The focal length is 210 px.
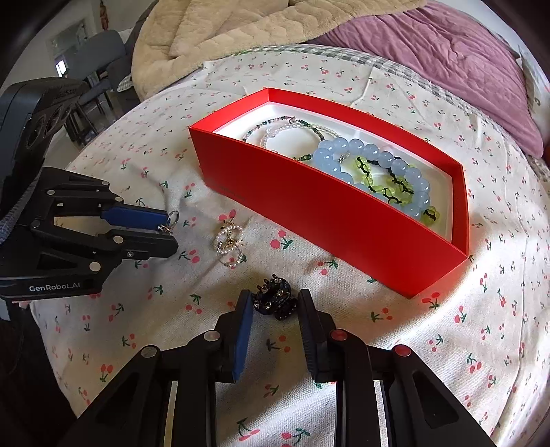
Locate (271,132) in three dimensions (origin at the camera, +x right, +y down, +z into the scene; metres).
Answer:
(-0.003, -0.083, 0.147)

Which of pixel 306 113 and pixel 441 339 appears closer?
pixel 441 339

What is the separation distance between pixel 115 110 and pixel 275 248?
9.011 ft

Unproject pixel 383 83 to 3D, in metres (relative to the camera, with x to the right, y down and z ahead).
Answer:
(0.180, -0.265, 0.244)

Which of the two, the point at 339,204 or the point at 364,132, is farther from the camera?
the point at 364,132

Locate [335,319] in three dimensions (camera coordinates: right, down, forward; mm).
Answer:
(35, 45, 115)

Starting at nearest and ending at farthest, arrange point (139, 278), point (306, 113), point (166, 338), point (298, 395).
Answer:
point (298, 395)
point (166, 338)
point (139, 278)
point (306, 113)

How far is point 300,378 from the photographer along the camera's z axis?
91 millimetres

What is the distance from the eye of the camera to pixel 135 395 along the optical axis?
42 mm

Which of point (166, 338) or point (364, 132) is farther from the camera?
point (364, 132)

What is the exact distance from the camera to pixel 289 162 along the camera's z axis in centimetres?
9.7

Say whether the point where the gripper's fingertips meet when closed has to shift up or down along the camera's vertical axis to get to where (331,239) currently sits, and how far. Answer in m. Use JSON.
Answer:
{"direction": "up", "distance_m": 0.038}

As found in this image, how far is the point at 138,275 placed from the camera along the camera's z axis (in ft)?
0.432

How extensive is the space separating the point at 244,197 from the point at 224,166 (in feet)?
0.088

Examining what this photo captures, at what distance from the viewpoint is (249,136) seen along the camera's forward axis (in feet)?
0.482

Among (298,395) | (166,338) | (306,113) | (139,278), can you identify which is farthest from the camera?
(306,113)

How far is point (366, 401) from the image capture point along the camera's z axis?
1.77 inches

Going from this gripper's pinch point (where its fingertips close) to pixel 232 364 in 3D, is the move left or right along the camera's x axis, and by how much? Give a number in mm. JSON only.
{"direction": "left", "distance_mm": 17}

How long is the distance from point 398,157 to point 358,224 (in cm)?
7.4

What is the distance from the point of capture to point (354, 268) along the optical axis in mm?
128

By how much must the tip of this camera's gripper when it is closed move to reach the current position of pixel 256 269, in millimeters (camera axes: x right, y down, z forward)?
(-13, -19, 4)

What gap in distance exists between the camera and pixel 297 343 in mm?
111

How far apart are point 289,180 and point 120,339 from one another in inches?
5.86

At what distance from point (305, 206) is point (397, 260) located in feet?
0.191

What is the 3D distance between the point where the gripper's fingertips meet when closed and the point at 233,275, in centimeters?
3.2

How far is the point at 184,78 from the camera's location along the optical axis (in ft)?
1.368

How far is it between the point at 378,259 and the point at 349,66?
0.363 m
